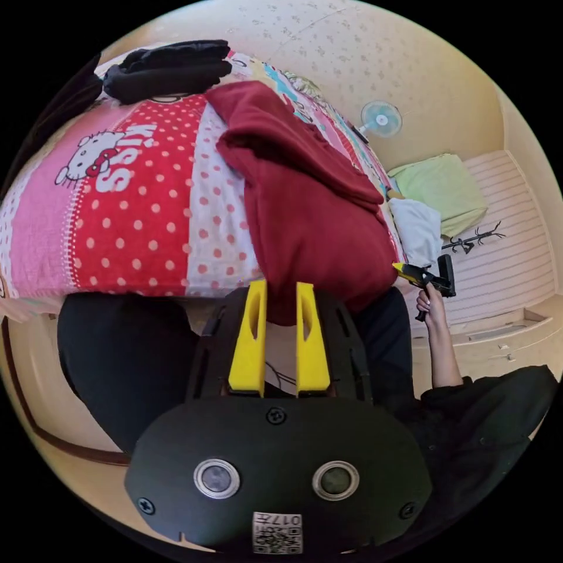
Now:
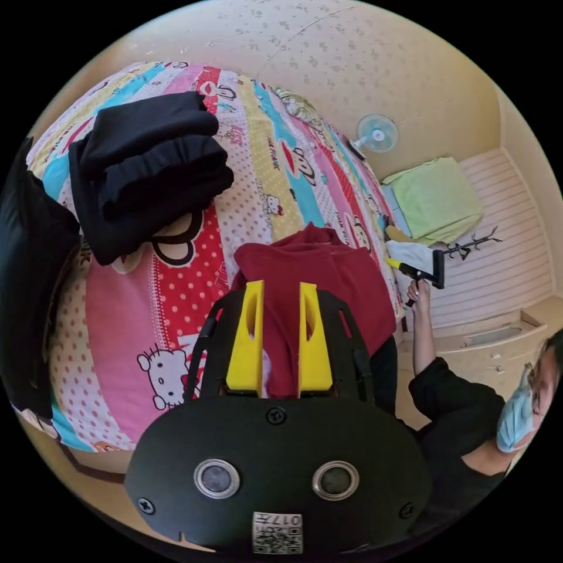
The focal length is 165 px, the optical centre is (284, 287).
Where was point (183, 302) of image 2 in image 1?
[153, 113]
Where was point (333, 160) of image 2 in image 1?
[334, 124]
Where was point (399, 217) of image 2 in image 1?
[402, 208]
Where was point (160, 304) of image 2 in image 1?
[133, 113]
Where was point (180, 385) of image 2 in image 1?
[97, 158]
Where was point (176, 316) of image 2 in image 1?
[140, 117]
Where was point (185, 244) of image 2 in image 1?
[175, 97]
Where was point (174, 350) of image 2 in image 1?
[118, 133]
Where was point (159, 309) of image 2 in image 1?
[129, 116]
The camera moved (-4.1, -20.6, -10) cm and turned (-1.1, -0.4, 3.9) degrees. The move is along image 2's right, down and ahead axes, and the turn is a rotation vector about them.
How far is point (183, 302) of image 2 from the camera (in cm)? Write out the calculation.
Match in image 1: (153, 113)
Lens distortion: too large to triangulate
Depth ~ 17.6 cm
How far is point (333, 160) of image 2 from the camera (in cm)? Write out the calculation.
Match in image 1: (334, 124)
Lens distortion: too large to triangulate
Depth ~ 61.4 cm
